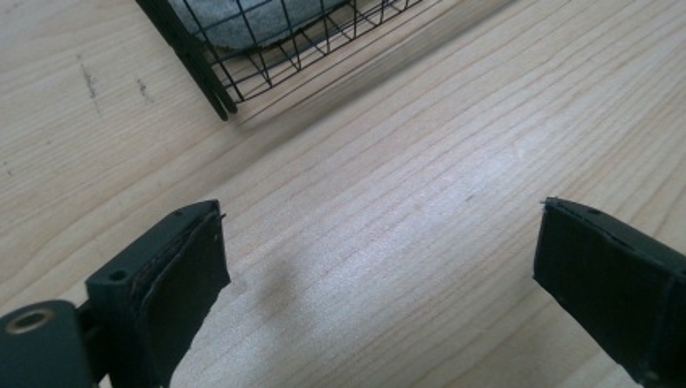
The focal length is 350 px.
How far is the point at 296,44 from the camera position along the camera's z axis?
16.6 centimetres

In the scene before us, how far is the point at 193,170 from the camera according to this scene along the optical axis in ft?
0.49

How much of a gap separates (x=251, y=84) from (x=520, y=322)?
14.4 centimetres

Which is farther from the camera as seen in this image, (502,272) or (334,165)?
(334,165)

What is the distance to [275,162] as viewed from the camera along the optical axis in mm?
146

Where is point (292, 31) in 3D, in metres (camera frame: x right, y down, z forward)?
(-0.022, -0.071, 0.152)

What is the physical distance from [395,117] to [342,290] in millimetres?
74

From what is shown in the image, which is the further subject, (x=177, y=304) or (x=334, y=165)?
(x=334, y=165)

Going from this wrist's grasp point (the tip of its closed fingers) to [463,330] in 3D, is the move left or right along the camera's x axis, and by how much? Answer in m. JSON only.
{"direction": "right", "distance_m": 0.031}

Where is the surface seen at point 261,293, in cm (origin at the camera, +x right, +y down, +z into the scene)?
(-3.0, 3.6, 12.8)

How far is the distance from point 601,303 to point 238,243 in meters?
0.11

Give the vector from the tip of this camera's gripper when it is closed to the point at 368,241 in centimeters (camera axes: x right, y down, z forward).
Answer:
(0.0, 1.0, 1.8)

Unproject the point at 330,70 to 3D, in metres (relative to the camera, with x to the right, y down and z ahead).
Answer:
(-0.006, -0.056, 0.160)

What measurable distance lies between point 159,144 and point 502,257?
14.8cm

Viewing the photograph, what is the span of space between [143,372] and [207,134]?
11.2 cm

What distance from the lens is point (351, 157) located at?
144 mm

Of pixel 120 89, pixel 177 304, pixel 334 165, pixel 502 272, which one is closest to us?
pixel 177 304

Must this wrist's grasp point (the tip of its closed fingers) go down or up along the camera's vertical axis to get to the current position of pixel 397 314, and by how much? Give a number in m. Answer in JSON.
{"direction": "down", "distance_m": 0.034}

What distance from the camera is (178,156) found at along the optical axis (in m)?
0.15

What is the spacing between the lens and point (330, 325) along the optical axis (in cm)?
12.2

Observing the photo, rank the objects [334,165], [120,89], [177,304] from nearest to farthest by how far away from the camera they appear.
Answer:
1. [177,304]
2. [334,165]
3. [120,89]

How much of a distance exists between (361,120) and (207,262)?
0.300 ft

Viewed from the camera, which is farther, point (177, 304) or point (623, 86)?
point (623, 86)

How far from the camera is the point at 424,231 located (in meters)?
0.13

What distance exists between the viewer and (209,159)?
0.15m

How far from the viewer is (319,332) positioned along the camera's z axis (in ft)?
0.40

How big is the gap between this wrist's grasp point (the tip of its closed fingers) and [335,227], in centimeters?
2.5
